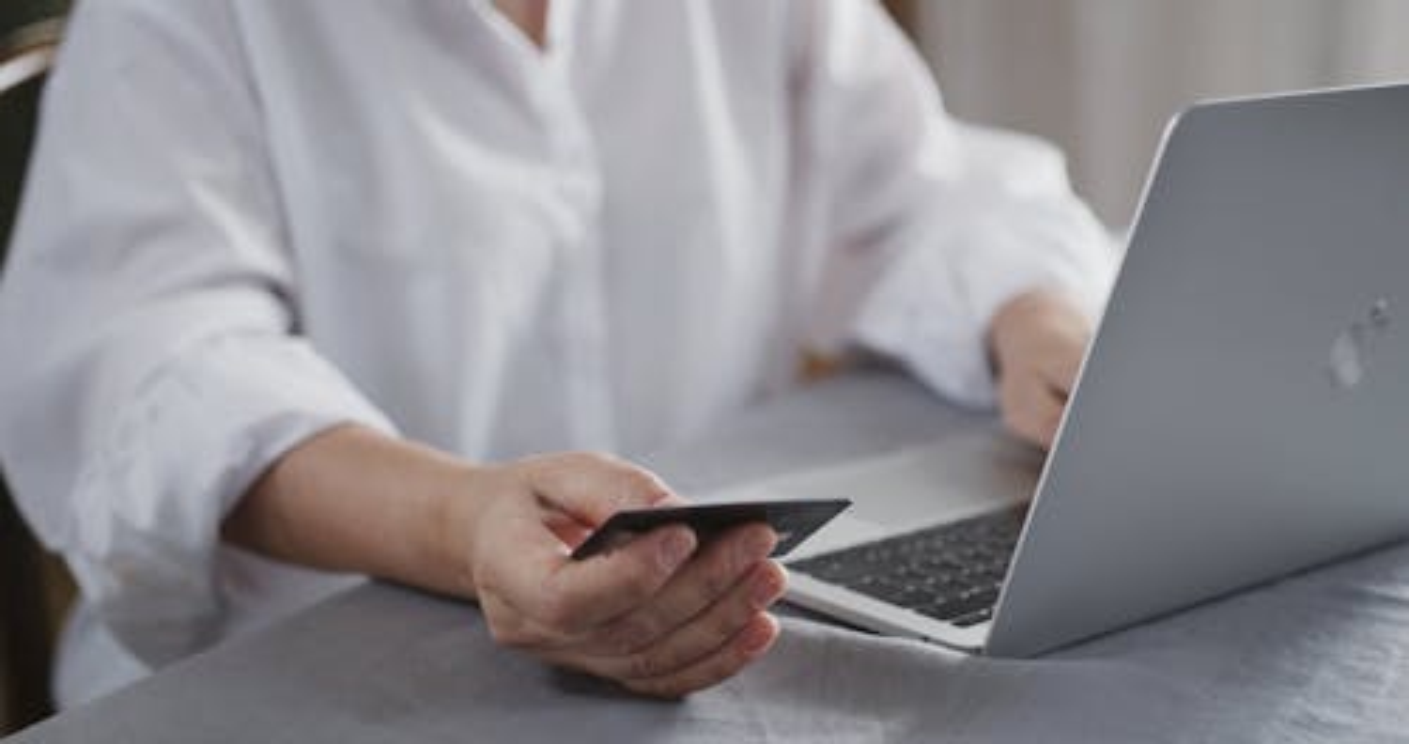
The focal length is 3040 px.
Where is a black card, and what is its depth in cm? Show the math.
Pixel: (717, 522)
Edges: (573, 550), (849, 505)
Size in pixels = √((849 - 573)² + (550 - 505)²) = 280 px
Real size ≈ 8.2 cm
Depth = focal length · real size / size in pixels = 3040 · 8.2 / 280 = 89.0 cm
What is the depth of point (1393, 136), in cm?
94.7
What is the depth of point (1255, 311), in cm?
93.9
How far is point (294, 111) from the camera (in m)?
1.26
